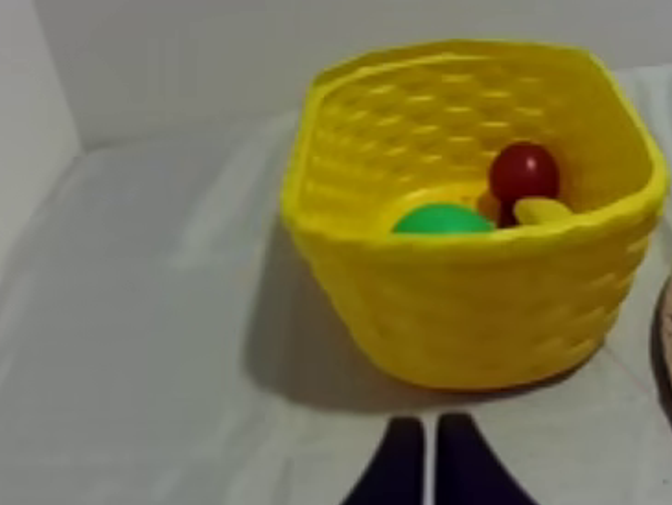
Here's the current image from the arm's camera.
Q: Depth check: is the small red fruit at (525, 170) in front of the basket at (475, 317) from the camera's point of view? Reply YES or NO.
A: NO
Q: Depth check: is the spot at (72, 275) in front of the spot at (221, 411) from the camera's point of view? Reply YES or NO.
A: NO
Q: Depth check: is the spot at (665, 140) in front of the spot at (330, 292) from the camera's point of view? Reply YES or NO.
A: NO
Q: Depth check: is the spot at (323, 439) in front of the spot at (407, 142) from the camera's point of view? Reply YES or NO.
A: YES
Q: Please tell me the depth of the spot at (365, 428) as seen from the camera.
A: about 35 cm
